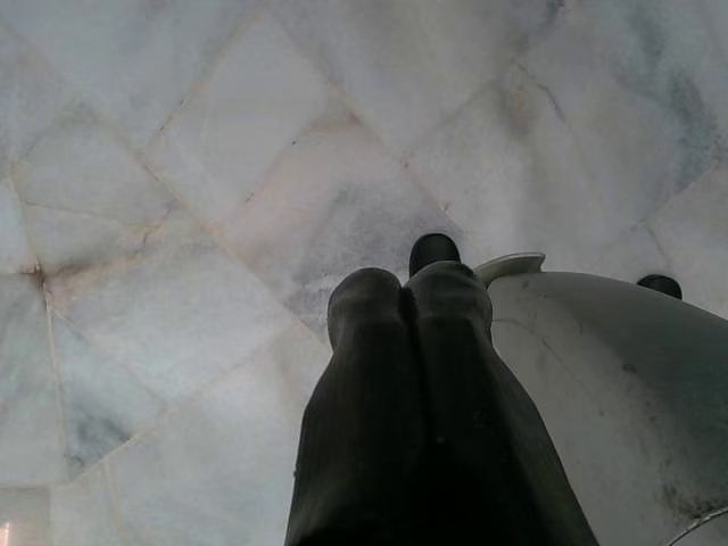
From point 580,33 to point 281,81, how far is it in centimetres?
39.0

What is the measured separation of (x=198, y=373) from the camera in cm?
66.0

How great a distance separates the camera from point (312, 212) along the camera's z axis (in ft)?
2.025

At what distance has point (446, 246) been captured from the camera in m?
0.602

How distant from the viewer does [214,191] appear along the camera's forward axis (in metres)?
0.619

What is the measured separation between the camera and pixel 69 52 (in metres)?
0.602

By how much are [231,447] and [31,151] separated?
49.3 cm

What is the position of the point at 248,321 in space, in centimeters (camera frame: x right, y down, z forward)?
(-15.8, 6.4, 64.2)

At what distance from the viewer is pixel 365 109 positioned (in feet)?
1.961

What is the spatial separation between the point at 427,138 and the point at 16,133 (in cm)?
55.4

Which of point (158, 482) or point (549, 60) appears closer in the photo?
point (549, 60)

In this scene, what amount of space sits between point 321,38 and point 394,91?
115mm

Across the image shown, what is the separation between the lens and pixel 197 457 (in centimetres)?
65.8

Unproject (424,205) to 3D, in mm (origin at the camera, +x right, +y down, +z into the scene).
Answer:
(84, -94, 612)

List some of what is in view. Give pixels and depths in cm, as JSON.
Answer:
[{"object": "floor", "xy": [170, 226], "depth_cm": 62.8}]

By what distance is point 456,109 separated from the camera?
59.6 cm
